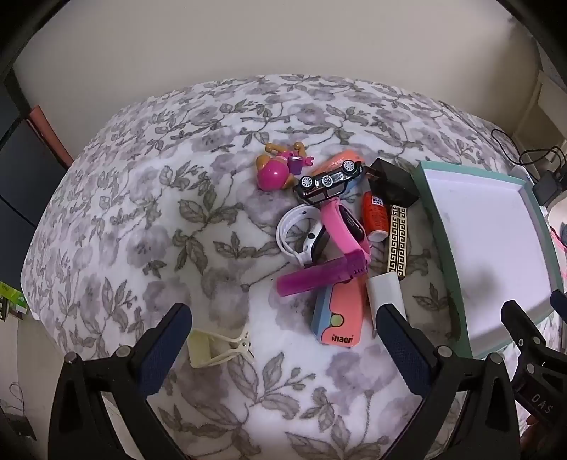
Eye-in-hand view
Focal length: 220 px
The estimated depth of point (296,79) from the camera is 38cm.
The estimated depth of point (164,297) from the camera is 20cm.
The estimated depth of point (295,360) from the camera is 17cm.
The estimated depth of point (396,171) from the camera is 20cm.
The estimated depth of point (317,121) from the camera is 30cm.
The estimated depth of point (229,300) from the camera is 19cm.
